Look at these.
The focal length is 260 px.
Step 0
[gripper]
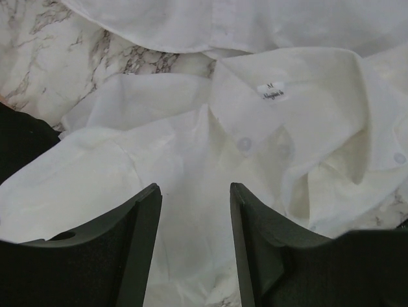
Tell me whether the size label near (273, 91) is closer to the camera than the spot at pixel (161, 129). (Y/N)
N.
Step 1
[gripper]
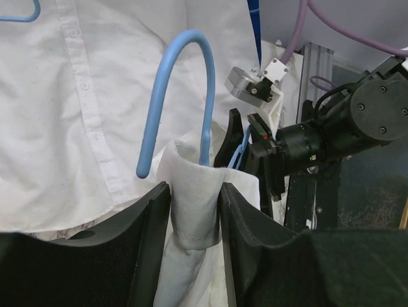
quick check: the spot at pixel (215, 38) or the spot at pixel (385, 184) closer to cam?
The spot at pixel (215, 38).
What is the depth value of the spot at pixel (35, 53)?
Approx. 39.3 cm.
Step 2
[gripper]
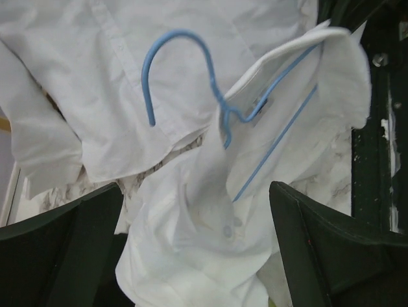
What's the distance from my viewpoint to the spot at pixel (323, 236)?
Approx. 8.2 cm.
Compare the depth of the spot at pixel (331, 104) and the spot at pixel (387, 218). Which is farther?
The spot at pixel (387, 218).
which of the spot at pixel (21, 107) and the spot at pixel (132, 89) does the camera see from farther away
The spot at pixel (132, 89).
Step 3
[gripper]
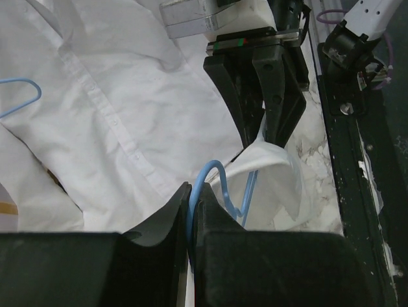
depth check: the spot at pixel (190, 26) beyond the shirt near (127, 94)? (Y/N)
N.
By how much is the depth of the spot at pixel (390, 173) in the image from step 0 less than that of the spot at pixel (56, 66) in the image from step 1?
14.9 cm.
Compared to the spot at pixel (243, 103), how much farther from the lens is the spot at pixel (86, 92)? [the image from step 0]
Approx. 13.2 cm.
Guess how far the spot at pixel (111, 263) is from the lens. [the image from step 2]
Approx. 33.3 cm.
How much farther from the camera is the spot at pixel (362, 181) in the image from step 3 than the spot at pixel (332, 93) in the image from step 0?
23.3 cm.
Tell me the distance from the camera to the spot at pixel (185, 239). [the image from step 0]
Approx. 18.5 cm.
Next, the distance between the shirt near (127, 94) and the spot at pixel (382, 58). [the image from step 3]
Approx. 58.7 cm.
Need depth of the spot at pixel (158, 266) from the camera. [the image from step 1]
Approx. 11.4 cm.
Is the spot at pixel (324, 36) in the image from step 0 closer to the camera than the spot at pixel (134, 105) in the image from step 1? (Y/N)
Y.
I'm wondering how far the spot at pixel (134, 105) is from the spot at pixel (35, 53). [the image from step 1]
Approx. 16.4 cm.
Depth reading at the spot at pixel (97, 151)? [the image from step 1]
Approx. 44.1 cm.
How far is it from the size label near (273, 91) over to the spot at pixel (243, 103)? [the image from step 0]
Approx. 8.1 cm.
